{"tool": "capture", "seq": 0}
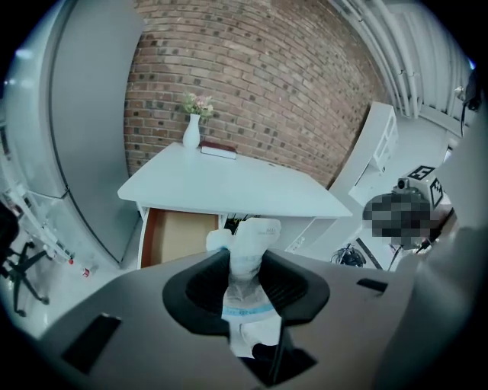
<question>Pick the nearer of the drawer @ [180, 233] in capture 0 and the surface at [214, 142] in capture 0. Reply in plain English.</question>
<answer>The drawer @ [180, 233] in capture 0 is closest.</answer>
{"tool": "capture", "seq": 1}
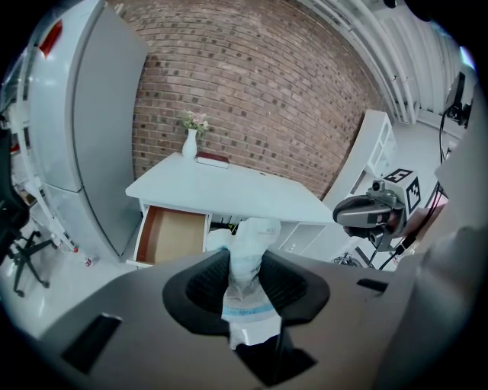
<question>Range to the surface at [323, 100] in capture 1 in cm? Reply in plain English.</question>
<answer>The depth is 79.2 centimetres.</answer>
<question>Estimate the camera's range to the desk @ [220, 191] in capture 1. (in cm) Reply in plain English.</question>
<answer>It's 55.3 centimetres away.</answer>
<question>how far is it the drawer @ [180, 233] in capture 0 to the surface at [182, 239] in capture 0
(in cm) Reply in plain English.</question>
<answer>Around 3.0 centimetres, point to point.</answer>
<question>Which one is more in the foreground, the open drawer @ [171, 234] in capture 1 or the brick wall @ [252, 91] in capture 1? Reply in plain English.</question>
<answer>The open drawer is nearer.</answer>
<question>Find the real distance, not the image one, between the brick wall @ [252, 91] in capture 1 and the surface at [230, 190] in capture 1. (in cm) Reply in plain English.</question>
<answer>It's about 79.3 centimetres.</answer>
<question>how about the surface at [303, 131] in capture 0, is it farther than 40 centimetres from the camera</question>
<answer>yes</answer>
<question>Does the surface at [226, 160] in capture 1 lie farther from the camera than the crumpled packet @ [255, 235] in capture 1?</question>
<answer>yes</answer>
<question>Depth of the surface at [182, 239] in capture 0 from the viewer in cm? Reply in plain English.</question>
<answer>It's 47.1 centimetres away.</answer>
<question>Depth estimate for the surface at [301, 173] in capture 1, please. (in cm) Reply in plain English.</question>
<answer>That's 121.3 centimetres.</answer>
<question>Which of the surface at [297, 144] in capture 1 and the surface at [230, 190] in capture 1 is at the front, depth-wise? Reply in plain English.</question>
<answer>Should be the surface at [230, 190] in capture 1.</answer>
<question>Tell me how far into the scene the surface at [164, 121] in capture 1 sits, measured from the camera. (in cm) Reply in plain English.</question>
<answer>It's roughly 69.7 centimetres from the lens.</answer>
